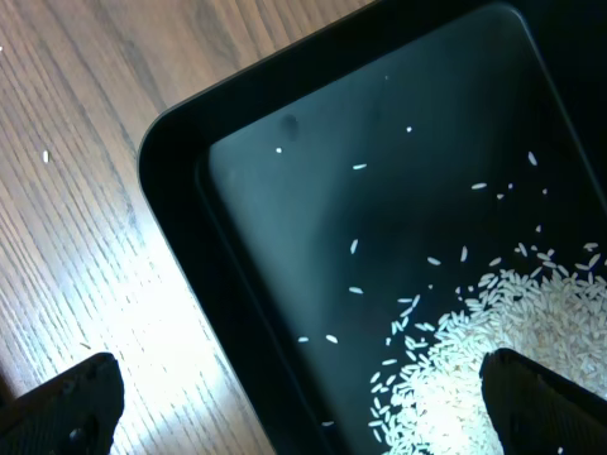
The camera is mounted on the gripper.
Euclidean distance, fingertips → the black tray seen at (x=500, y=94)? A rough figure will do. ~16 centimeters
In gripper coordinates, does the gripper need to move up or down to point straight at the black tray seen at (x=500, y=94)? up
